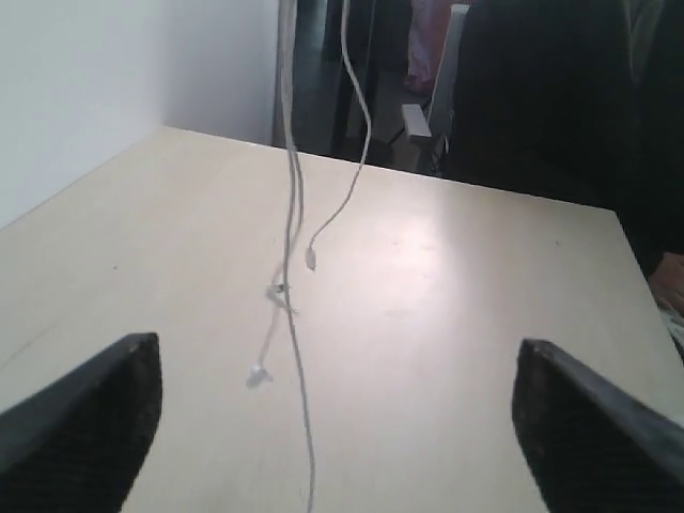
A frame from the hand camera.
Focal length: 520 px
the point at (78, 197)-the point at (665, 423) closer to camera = point at (665, 423)
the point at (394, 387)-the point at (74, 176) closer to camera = point at (394, 387)
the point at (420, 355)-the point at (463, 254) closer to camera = point at (420, 355)
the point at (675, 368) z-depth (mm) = 491
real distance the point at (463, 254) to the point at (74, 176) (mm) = 493
